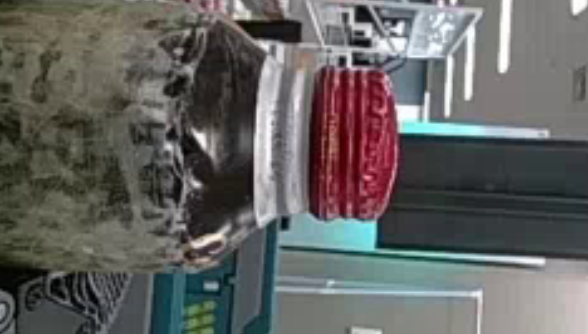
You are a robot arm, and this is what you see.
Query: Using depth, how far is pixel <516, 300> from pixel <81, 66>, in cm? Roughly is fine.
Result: About 231 cm, straight-line.
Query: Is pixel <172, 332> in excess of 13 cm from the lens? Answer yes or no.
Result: yes
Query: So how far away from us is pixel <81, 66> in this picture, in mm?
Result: I'd say 123 mm.
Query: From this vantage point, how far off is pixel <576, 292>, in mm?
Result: About 2119 mm.
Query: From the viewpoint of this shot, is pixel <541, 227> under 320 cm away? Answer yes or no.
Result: yes
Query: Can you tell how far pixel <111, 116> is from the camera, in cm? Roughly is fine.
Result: I'd estimate 12 cm.
